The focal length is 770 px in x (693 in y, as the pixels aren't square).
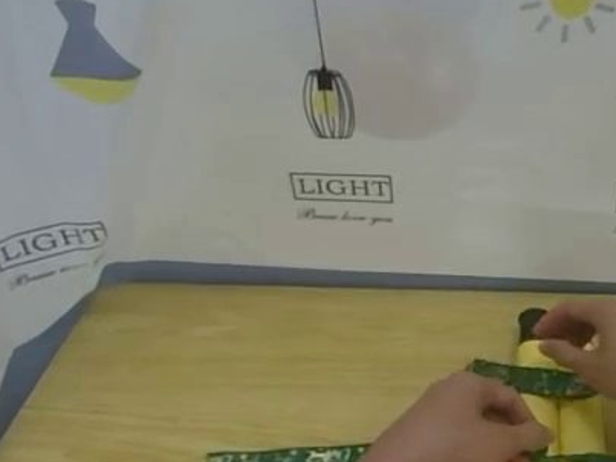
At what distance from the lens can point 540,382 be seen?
0.59 m

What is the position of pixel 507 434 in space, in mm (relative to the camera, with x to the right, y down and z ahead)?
(123, 142, 464)

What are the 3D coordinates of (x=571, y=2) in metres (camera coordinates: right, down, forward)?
(0.194, -0.191, 0.553)

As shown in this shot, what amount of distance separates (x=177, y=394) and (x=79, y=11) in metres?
0.35

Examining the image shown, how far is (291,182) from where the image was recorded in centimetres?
71.6

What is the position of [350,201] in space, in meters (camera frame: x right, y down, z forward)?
(0.040, -0.030, 0.712)

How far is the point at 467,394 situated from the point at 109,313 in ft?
1.45

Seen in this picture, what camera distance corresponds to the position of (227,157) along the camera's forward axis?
71.3cm

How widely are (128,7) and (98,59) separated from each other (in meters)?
0.05

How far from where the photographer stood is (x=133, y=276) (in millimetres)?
834

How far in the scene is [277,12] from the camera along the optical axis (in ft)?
2.01

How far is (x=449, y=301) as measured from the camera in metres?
0.75

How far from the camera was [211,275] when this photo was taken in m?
0.82

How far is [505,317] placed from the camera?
714mm

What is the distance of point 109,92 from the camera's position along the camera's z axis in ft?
2.09
